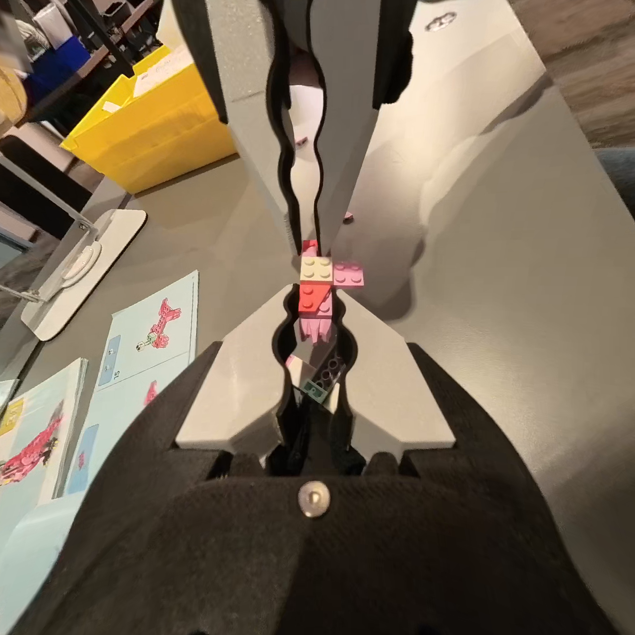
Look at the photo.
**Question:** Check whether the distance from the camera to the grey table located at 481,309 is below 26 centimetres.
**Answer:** Yes

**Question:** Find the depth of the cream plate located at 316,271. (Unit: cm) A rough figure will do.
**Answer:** 14 centimetres

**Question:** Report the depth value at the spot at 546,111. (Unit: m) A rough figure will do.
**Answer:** 0.20 metres

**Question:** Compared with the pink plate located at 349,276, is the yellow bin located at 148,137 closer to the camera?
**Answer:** No

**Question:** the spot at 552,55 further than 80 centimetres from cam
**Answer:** Yes

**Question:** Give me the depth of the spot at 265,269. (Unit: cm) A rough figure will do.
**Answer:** 25 centimetres

